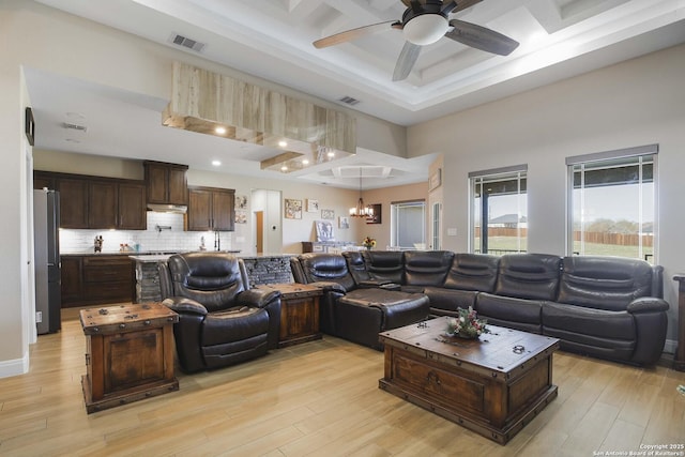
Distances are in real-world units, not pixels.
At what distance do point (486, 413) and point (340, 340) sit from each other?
2.11m

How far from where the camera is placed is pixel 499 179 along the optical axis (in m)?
5.26

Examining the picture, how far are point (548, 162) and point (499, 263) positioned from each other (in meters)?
1.54

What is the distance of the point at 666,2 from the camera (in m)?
3.12

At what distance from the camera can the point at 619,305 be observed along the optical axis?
354 centimetres

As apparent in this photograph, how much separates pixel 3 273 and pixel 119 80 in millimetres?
2026

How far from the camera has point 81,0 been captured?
2805mm

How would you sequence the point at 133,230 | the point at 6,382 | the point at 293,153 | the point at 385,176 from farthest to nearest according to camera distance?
the point at 385,176 → the point at 133,230 → the point at 293,153 → the point at 6,382

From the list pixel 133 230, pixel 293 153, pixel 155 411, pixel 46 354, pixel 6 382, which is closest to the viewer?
pixel 155 411

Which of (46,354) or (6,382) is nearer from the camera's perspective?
(6,382)

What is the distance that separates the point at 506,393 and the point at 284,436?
1.44 meters

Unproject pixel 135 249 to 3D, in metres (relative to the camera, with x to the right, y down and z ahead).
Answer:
(-4.37, 0.45, 6.98)

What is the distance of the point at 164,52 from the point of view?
346cm

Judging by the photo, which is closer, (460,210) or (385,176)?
(460,210)

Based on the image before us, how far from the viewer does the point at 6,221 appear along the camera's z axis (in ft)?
9.46

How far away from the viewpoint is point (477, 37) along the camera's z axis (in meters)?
2.73

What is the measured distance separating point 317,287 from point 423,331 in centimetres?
160

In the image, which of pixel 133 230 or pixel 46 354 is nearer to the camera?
pixel 46 354

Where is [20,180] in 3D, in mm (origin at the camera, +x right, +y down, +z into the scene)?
(-2870, -430, 2951)

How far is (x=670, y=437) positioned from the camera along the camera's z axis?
2086 millimetres

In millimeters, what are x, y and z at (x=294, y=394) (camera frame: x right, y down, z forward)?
(-382, 1332, 2656)

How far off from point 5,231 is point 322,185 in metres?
7.88

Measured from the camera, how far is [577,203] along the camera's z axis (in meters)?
4.41
